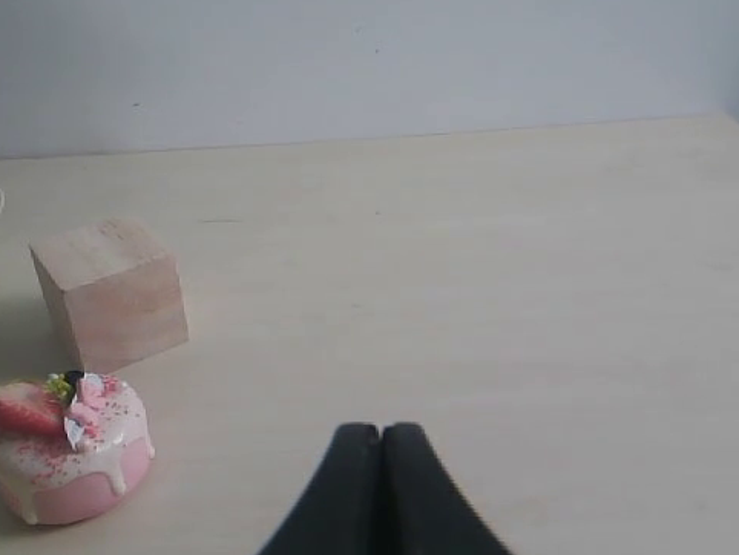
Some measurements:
Q1. Which one is less deep in the scene, point [653, 108] or point [198, 522]?
A1. point [198, 522]

Q2. Distance between point [365, 528] and point [439, 115] please
Measure in centimeters. Roughly is fine.
A2. around 63 cm

Q3. Give me the depth of point [365, 528]. Measure in centimeters. Roughly is fine.
A3. around 9 cm

